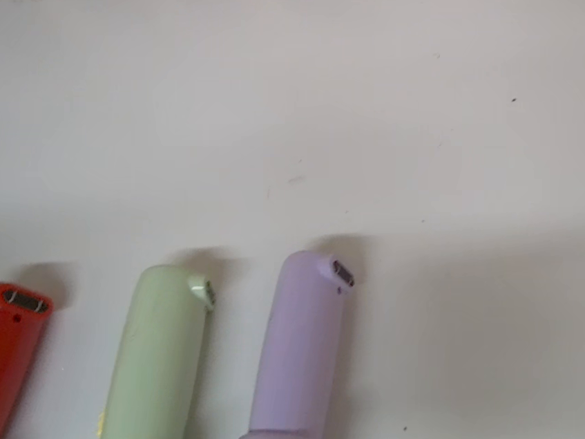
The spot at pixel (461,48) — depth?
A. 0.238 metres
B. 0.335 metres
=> B. 0.335 metres
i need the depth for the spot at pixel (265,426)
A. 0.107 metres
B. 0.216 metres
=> B. 0.216 metres
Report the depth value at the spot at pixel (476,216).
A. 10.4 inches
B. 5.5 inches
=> A. 10.4 inches
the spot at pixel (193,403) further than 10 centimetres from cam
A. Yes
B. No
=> A. Yes
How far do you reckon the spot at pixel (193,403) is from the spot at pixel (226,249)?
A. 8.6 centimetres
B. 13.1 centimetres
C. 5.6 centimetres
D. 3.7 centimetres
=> A. 8.6 centimetres
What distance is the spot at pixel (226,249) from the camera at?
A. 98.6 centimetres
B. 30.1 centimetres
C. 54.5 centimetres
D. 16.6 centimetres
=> B. 30.1 centimetres
